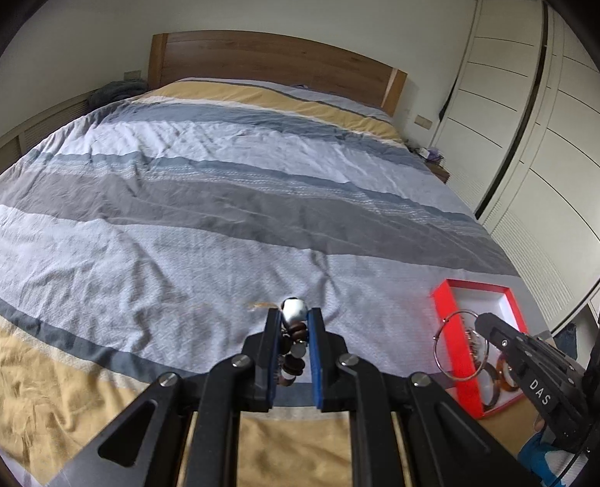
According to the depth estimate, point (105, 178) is 0.35 m from the camera.
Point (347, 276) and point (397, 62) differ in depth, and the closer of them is point (347, 276).
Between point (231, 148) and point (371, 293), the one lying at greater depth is point (231, 148).
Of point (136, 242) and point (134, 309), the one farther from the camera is point (136, 242).
